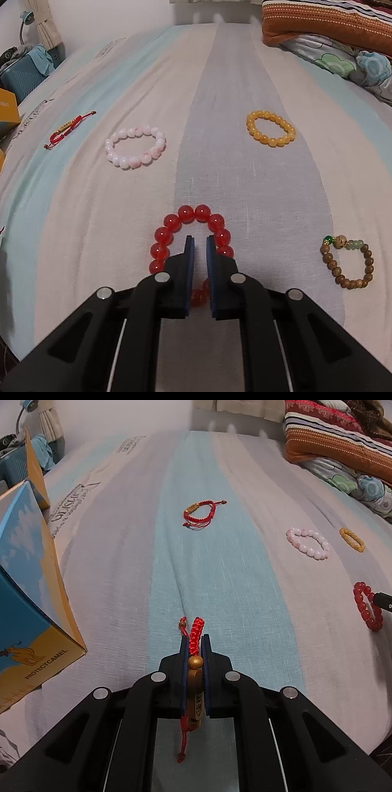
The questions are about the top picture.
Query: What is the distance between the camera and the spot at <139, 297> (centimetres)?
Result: 6.2 centimetres
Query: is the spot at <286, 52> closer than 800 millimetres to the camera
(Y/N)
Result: Y
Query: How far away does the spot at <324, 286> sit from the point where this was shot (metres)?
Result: 0.113 metres
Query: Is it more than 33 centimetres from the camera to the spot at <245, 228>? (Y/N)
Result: N
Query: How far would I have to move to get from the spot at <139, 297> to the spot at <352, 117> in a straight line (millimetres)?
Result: 410 millimetres
